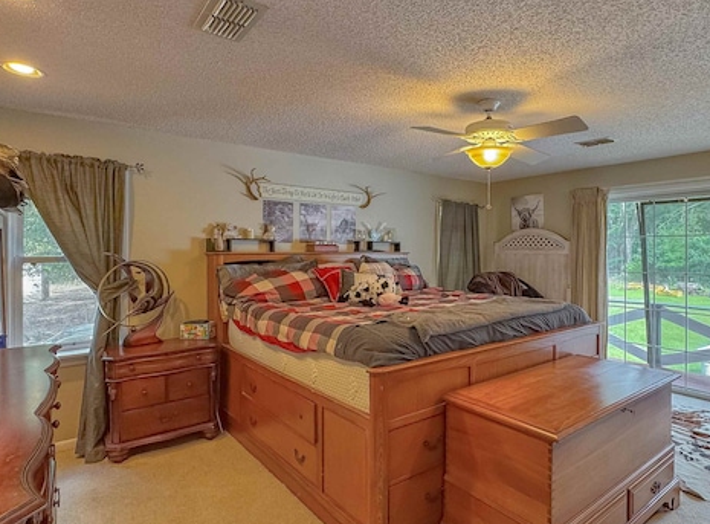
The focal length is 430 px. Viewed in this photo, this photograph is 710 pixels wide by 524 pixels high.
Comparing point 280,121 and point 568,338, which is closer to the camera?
point 568,338

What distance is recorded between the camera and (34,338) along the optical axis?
11.3 ft

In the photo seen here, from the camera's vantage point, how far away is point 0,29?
2.11 metres

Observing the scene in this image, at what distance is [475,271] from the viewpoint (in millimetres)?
5625

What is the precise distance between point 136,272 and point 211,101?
151 cm

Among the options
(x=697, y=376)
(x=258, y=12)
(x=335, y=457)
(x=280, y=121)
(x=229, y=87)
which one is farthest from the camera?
(x=697, y=376)

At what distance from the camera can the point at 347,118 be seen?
126 inches

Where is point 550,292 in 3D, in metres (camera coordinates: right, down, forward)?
(2.38, 0.37, 4.98)

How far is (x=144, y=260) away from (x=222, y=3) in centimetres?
240

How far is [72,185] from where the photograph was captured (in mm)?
3333

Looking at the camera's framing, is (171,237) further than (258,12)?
Yes

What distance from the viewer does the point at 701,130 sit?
315cm

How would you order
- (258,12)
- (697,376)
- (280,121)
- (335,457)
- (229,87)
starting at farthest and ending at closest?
(697,376)
(280,121)
(229,87)
(335,457)
(258,12)

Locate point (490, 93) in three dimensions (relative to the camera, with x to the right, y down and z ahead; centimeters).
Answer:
(83, -101, 256)

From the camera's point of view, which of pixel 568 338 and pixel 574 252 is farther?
pixel 574 252

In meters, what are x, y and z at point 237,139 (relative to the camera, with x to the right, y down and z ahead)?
(-0.98, -1.04, 3.88)

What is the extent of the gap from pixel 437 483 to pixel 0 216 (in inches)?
110

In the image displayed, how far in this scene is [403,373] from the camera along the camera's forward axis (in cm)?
191

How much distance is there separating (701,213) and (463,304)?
9.69ft

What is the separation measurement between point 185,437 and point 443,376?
7.76 feet

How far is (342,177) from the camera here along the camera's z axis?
4.65m

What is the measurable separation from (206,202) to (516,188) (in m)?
3.76

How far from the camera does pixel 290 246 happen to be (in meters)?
4.31
